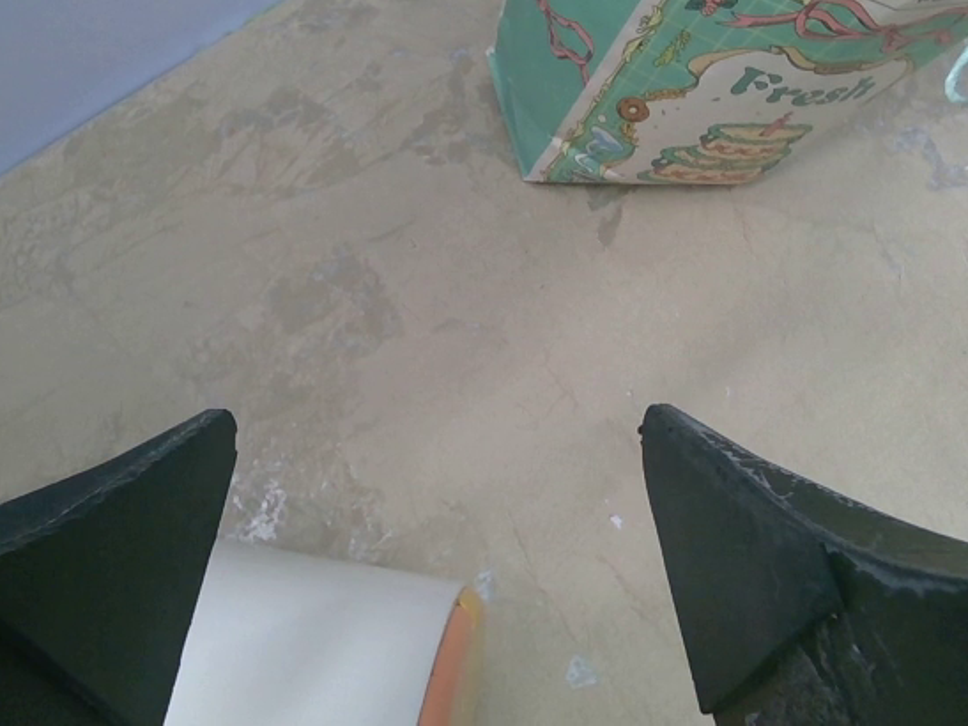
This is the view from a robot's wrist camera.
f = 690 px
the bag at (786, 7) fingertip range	26.5 centimetres
